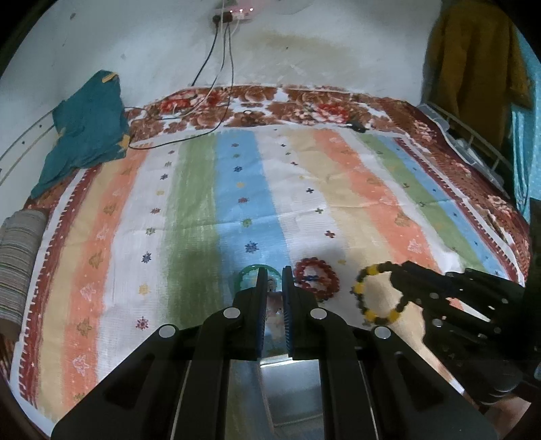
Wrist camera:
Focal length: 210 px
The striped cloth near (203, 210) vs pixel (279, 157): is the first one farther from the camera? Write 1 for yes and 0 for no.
0
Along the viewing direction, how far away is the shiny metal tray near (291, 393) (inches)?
about 7.6in
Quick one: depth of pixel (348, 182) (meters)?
about 0.478m
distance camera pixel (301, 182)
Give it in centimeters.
about 46.4cm
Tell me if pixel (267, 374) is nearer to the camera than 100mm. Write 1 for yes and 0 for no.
0
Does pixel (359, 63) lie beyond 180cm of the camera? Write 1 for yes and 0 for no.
0
